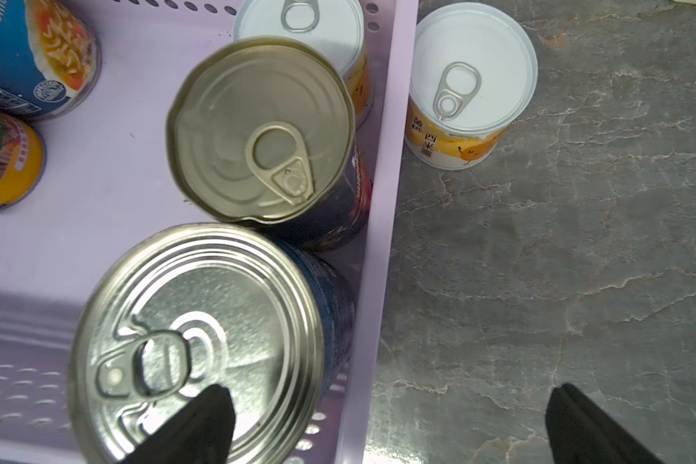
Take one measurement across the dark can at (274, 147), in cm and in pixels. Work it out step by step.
Real size ≈ 7.2 cm
Edge pixels: (172, 171), (354, 129)
Size in the image = sqrt((354 - 172)^2 + (171 - 129)^2) = 187 px
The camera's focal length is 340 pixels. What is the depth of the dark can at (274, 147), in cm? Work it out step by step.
Distance = focal length * real size / size in the image = 340 * 7.2 / 187 = 13.1 cm
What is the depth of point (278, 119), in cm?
13.5
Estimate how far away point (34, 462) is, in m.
0.136
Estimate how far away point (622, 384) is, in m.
0.215
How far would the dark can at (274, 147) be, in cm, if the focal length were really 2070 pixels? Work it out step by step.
Distance = focal length * real size / size in the image = 2070 * 7.2 / 187 = 79.7 cm
